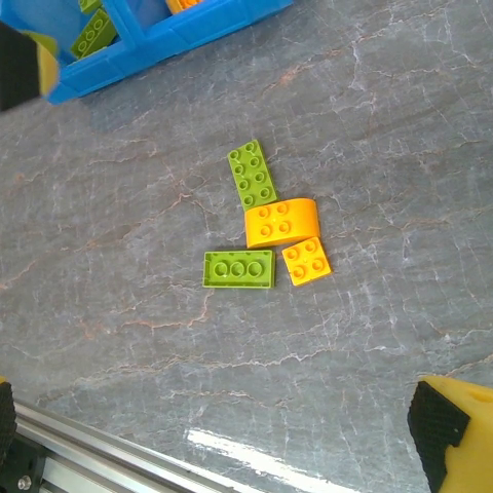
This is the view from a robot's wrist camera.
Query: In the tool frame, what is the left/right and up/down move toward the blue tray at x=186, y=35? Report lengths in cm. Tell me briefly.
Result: Shift 2.4 cm to the left and 8.4 cm up.
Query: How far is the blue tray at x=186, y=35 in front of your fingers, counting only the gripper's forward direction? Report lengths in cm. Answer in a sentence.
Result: The gripper's remaining advance to be level with the blue tray at x=186, y=35 is 37.7 cm.
